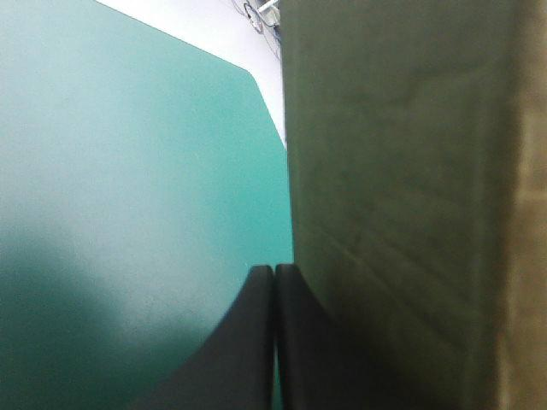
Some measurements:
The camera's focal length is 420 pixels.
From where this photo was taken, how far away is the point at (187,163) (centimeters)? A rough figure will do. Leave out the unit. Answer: 53
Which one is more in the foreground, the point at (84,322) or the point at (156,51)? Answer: point at (84,322)
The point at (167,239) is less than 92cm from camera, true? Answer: Yes.
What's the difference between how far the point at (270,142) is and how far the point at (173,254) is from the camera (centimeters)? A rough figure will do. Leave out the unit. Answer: 32
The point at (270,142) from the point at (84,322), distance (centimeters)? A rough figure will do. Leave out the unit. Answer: 49
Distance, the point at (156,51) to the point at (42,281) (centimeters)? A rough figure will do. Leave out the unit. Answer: 37
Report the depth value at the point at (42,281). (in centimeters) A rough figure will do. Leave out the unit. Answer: 32
